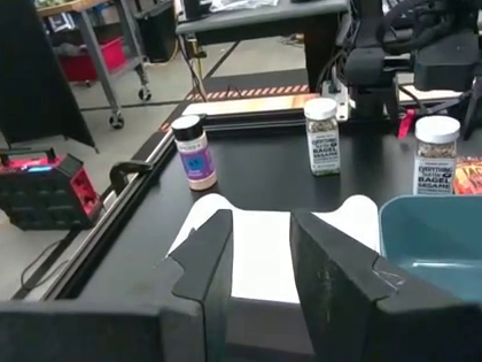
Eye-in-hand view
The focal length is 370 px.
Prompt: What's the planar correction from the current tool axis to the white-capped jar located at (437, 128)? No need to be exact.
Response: right by 9 in and down by 2 in

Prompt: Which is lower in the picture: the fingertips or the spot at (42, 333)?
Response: the spot at (42, 333)

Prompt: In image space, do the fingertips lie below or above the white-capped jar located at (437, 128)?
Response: below

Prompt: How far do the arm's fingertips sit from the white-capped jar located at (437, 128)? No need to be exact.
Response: 15 in

